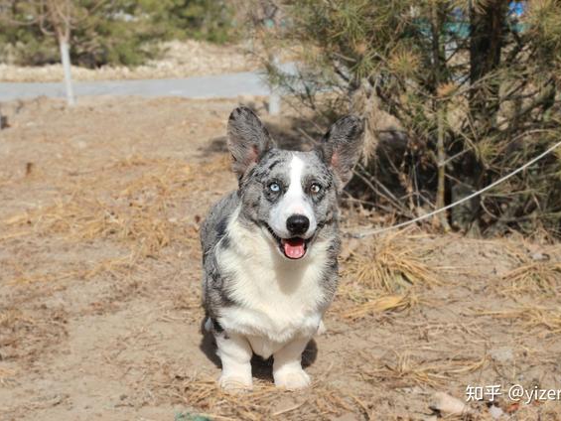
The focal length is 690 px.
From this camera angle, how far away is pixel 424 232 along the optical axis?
5706mm

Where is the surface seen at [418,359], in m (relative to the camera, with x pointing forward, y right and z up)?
(3.87, 0.78, -0.84)

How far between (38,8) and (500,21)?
11.3 m

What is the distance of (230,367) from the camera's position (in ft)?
11.2

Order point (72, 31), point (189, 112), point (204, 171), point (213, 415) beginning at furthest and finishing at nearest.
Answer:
point (72, 31)
point (189, 112)
point (204, 171)
point (213, 415)

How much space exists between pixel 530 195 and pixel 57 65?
560 inches

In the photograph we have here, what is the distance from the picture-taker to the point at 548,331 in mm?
4186

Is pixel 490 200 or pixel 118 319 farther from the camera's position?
pixel 490 200

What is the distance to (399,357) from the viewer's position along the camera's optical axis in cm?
386

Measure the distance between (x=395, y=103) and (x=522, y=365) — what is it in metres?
2.53

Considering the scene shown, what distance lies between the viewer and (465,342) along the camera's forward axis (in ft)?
13.5

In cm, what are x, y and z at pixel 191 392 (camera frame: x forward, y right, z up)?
(339, -44, -90)

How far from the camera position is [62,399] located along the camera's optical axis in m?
3.32

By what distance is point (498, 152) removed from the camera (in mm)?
5378

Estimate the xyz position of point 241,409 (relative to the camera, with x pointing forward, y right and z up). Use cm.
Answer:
(326, -18, -94)

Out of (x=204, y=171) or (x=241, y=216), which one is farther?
(x=204, y=171)

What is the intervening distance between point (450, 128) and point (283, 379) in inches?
109

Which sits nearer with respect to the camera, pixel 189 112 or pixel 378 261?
pixel 378 261

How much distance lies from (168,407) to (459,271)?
2616mm

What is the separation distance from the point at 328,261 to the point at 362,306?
53.0 inches

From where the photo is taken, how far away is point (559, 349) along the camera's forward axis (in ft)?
13.1

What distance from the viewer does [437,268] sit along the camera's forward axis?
16.7 ft

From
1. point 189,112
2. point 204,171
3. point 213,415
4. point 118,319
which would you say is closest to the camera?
point 213,415
